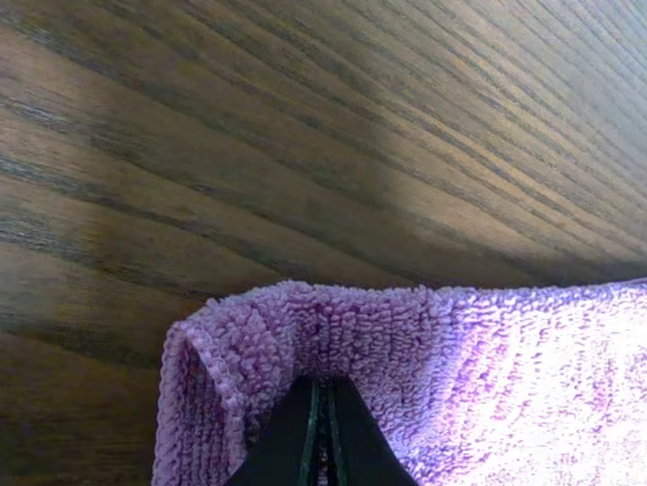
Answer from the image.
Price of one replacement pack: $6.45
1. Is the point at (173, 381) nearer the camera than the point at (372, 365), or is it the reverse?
The point at (173, 381).
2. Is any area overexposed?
Yes, the lower right is so bright that it looks washed out.
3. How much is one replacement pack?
$6.45
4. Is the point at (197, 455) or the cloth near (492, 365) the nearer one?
The point at (197, 455).
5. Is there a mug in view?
No, there is no mug in view.
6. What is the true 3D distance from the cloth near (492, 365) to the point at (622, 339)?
0.071 m.
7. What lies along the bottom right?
It is a fuzzy pinkish-purple cloth, like a small towel.
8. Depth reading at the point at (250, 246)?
0.095 m.
